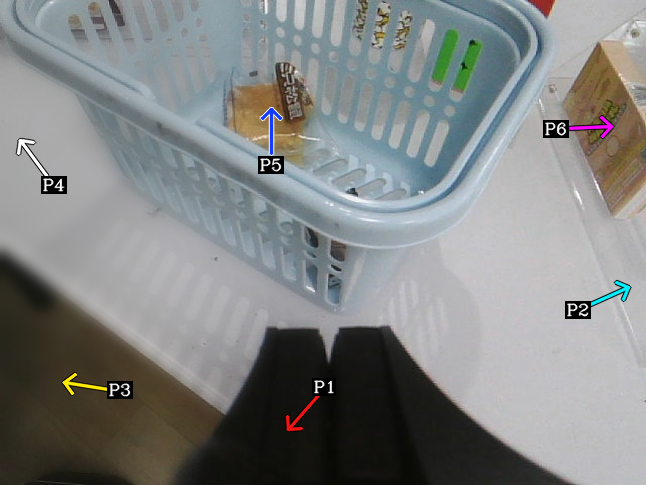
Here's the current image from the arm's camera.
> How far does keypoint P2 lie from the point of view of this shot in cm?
Around 43.5 cm.
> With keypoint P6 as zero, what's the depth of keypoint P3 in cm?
Around 63.7 cm, I think.
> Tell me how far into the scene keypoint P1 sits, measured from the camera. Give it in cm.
Approximately 7.8 cm.
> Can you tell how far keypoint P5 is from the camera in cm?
45.4 cm, roughly.
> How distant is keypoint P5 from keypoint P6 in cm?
~31.6 cm
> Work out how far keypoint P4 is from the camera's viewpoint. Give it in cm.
It's roughly 48.5 cm from the lens.
